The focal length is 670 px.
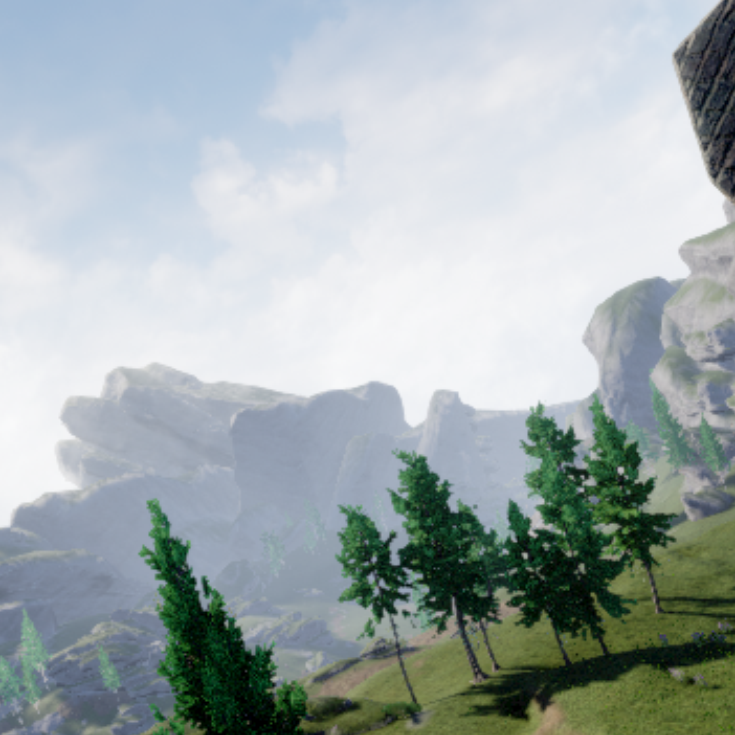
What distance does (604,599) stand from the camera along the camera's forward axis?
1375 inches

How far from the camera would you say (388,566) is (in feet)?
125

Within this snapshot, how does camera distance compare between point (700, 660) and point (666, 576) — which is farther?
point (666, 576)

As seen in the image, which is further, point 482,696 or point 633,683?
point 482,696

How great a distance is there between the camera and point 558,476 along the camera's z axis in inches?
1439

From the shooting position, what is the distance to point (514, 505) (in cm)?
3639

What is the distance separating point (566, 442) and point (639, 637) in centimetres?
1240

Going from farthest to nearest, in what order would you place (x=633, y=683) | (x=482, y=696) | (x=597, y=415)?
(x=597, y=415)
(x=482, y=696)
(x=633, y=683)

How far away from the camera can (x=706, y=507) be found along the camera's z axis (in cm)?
8599

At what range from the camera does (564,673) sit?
34.4 metres

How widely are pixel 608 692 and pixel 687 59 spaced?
99.1 ft

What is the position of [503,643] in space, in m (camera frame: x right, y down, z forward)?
(8.46, 18.27, 44.43)

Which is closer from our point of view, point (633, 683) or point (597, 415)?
point (633, 683)

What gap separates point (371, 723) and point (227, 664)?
30.2m

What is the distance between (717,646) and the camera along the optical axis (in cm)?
3190

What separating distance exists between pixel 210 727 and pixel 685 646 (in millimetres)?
30096

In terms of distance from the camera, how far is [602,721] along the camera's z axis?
93.3ft

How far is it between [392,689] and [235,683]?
3819 cm

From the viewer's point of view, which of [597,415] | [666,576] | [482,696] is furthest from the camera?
[666,576]

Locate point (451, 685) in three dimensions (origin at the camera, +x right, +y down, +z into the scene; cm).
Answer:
(473, 1936, 4021)

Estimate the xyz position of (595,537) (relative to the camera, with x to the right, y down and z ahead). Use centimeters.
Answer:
(1133, 903, 3661)

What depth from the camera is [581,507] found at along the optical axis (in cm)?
3589

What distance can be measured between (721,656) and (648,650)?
3362 mm
